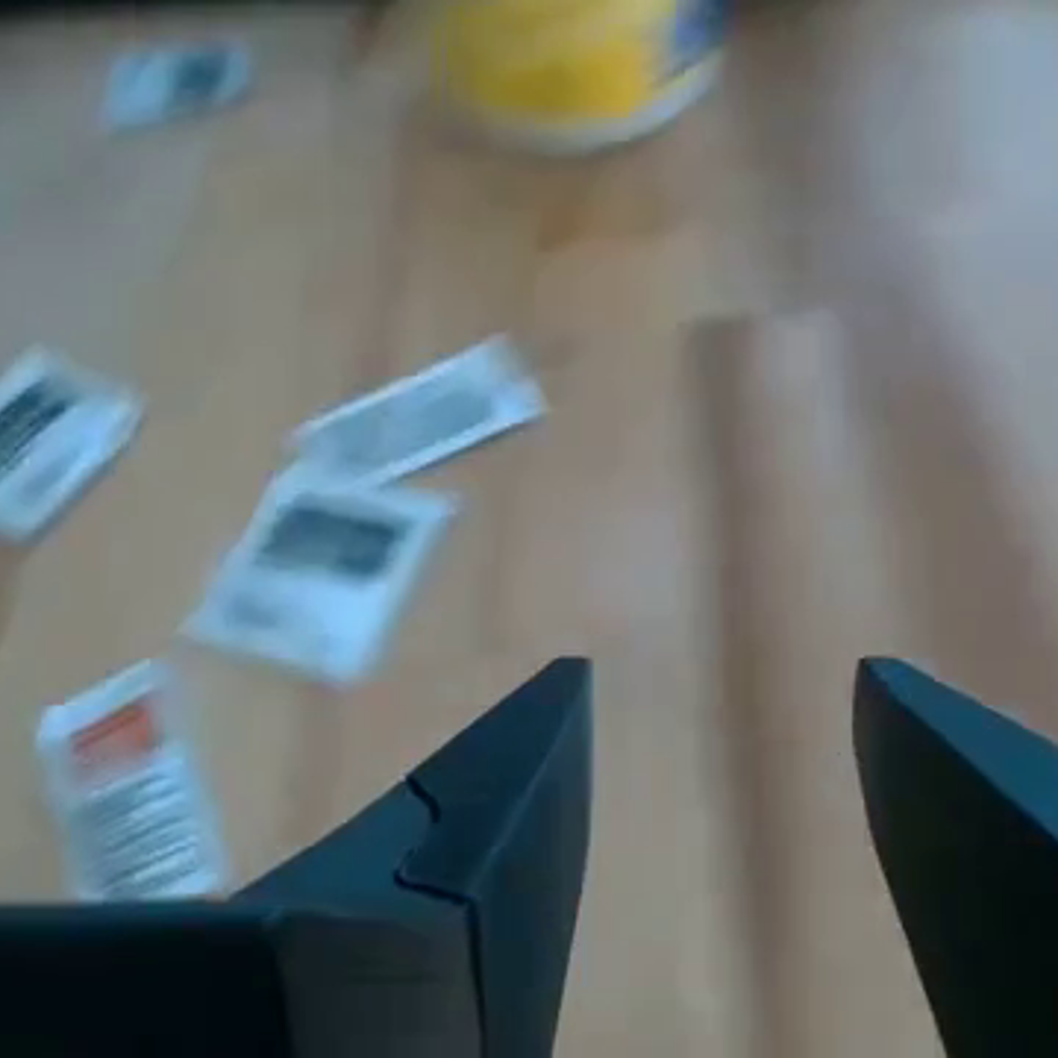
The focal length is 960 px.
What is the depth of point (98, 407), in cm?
27.9
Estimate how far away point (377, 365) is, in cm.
28.3
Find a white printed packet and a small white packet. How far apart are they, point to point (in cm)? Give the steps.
White printed packet: pixel (130, 803), depth ~ 21.3 cm
Small white packet: pixel (13, 459), depth ~ 26.9 cm
Offset across the image ~ 10.4 cm
Depth offset = 26.9 - 21.3 = 5.6 cm
Total distance = sqrt(offset across the image**2 + depth offset**2) = sqrt(10.4**2 + 5.6**2) = 11.8 cm
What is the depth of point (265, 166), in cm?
34.2
